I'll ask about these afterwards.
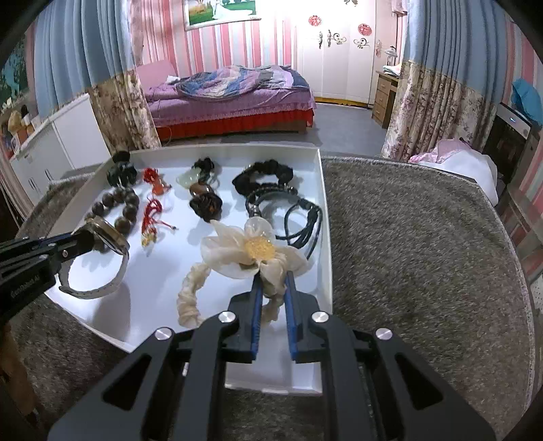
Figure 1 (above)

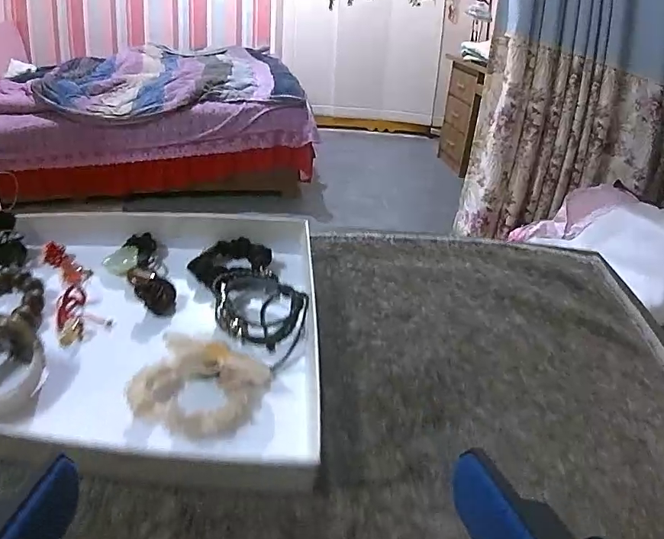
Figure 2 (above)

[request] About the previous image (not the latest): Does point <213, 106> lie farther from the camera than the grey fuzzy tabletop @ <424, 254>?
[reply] yes
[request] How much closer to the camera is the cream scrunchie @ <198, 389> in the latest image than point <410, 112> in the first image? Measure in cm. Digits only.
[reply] 75.8
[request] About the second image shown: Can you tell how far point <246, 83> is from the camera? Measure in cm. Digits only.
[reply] 214.4
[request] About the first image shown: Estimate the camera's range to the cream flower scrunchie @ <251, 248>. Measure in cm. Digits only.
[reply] 11.8
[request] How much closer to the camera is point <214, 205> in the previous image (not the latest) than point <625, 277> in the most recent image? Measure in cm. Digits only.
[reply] 95.0
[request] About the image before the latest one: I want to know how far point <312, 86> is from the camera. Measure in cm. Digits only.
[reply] 276.0
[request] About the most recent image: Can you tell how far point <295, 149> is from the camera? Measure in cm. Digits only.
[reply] 216.6
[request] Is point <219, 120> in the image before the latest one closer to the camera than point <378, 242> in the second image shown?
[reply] no
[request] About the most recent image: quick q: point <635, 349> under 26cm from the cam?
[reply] no
